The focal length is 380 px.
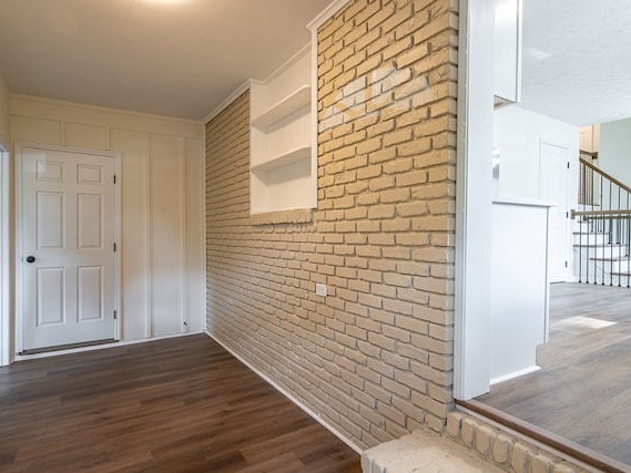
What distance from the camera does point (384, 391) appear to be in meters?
2.09

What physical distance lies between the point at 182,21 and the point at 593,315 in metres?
4.43

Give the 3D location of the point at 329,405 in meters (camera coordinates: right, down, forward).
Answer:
(0.10, 1.14, 2.56)

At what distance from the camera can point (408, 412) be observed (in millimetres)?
1935

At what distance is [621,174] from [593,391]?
7.55 m

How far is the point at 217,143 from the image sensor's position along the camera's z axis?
4.64m

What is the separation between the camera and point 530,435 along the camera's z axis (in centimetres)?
150

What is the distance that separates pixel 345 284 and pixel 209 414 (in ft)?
4.67

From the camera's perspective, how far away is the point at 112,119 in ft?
14.8

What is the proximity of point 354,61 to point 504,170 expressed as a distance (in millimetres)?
3743

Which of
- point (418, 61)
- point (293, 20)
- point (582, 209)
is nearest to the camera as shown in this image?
point (418, 61)

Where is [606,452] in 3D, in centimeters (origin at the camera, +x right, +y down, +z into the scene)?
(106, 79, 137)

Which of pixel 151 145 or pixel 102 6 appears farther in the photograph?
pixel 151 145

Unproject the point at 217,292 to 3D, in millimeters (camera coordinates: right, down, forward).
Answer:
(-1187, 690, 4664)

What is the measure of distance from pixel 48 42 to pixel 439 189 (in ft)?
10.3

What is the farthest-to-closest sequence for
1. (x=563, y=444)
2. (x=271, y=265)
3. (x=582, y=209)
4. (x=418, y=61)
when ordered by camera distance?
(x=582, y=209) > (x=271, y=265) > (x=418, y=61) > (x=563, y=444)

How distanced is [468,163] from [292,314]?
1849 millimetres

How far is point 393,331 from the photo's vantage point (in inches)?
79.9

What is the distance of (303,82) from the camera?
312cm

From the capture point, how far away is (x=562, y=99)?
4763mm

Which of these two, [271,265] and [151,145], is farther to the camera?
[151,145]

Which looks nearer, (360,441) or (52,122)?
(360,441)

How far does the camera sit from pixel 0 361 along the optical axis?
381 centimetres
